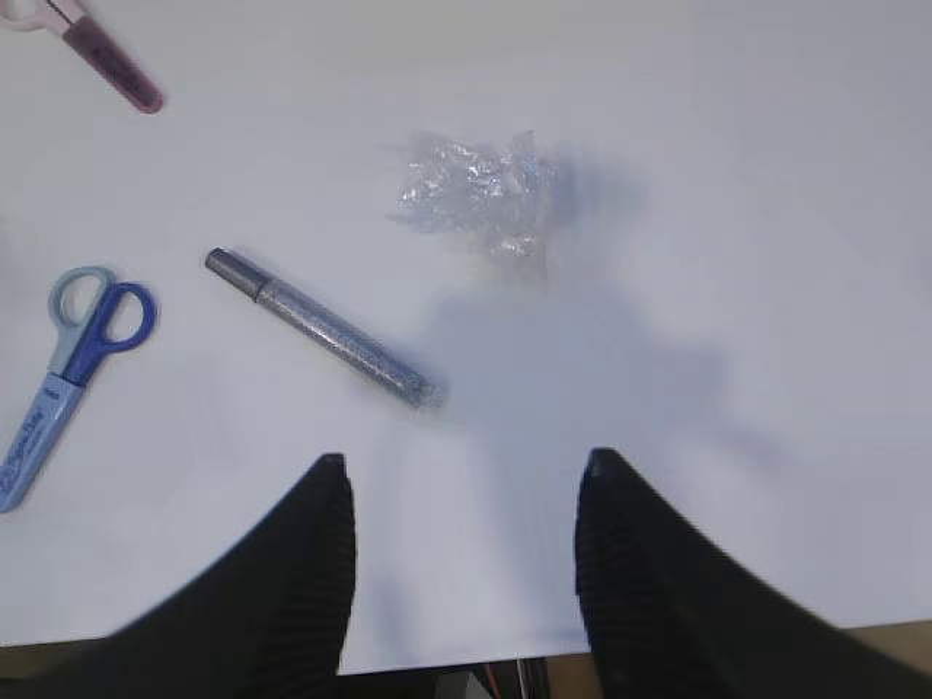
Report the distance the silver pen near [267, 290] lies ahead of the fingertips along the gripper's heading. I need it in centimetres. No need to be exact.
That'd be 22 centimetres.
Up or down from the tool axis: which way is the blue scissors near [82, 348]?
Move down.
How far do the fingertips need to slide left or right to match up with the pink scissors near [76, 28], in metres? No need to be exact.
Should be 0.20 metres left.
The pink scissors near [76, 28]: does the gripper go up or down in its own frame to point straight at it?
It's up in the gripper's frame.
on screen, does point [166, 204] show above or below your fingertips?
Point [166, 204] appears above the fingertips in the image.
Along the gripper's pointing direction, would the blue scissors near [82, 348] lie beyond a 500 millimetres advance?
no
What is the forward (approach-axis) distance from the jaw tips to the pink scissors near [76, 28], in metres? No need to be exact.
0.32 metres.
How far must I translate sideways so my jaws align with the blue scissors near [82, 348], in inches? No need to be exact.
Roughly 7 inches left.
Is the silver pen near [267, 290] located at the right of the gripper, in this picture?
no
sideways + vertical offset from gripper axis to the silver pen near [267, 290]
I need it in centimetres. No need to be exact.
Shift 9 centimetres left and 5 centimetres down.
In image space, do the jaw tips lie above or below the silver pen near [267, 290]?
The jaw tips appear below the silver pen near [267, 290] in the picture.
